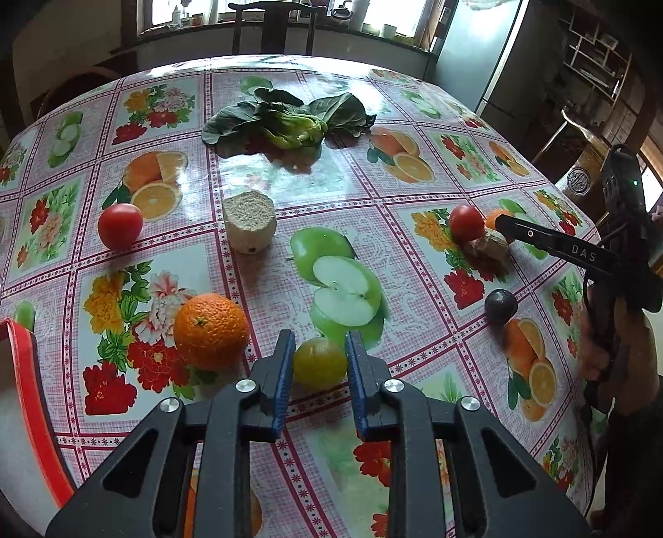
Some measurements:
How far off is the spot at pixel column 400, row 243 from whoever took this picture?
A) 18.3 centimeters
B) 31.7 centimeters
A)
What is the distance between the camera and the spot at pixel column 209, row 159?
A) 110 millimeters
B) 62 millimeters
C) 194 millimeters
C)
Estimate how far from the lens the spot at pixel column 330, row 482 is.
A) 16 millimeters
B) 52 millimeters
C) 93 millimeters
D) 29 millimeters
C)
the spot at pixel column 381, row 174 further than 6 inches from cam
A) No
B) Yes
B)
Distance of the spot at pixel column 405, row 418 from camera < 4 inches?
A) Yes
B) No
A)
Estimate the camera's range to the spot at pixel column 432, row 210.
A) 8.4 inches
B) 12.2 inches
A)
